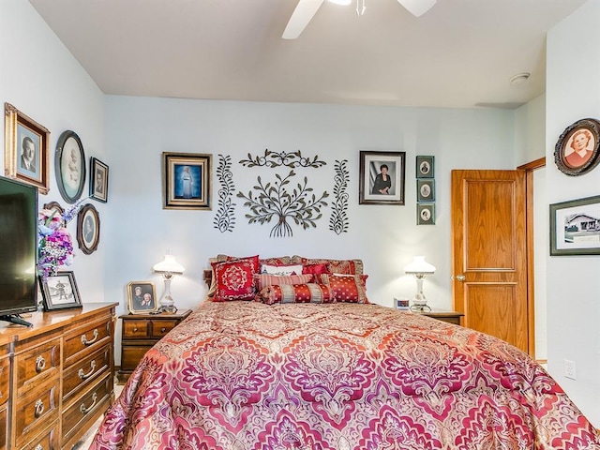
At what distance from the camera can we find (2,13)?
2.28 metres

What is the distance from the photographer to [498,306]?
4.22m

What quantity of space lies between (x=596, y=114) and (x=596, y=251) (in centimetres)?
89

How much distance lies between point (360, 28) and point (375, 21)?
0.43ft

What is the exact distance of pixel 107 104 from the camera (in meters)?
4.08

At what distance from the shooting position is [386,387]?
169 cm

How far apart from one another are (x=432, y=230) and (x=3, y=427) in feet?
12.8

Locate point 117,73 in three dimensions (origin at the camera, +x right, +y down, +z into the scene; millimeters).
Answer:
(-1625, -1350, 3580)

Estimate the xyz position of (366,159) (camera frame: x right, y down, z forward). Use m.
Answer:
(0.71, -0.70, 4.31)

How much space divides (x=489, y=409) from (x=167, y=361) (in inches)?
54.5

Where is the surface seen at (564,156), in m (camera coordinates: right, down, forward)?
(1.86, -0.48, 2.83)

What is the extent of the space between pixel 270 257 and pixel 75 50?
2467 mm

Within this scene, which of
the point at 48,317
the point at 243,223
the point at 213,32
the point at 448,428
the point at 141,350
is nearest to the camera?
the point at 448,428

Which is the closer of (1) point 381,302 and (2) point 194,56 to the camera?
(2) point 194,56

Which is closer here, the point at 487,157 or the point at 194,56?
the point at 194,56

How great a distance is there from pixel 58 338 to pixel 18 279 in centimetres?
35

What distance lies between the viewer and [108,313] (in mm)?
2738

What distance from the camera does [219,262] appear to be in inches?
150

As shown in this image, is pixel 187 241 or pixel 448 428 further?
pixel 187 241

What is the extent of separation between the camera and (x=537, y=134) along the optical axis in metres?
4.12

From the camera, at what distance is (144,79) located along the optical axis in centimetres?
370

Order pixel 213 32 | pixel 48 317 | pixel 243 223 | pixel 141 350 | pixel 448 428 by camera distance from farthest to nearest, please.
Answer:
pixel 243 223
pixel 141 350
pixel 213 32
pixel 48 317
pixel 448 428

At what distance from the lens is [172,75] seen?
3.61 m
